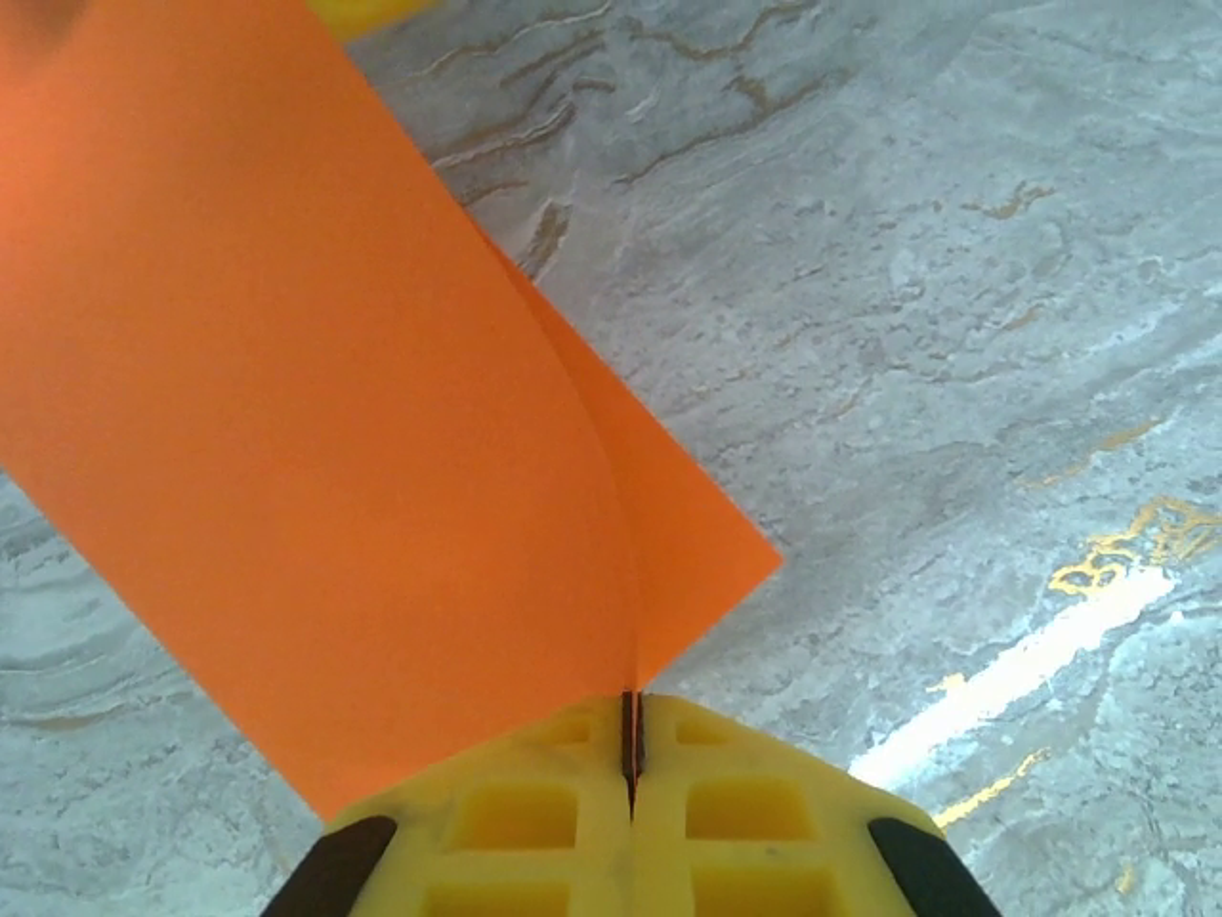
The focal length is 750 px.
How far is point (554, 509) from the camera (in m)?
0.141
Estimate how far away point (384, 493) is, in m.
0.143
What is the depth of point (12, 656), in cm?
15.7
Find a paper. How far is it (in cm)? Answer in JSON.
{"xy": [298, 411], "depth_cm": 14.5}
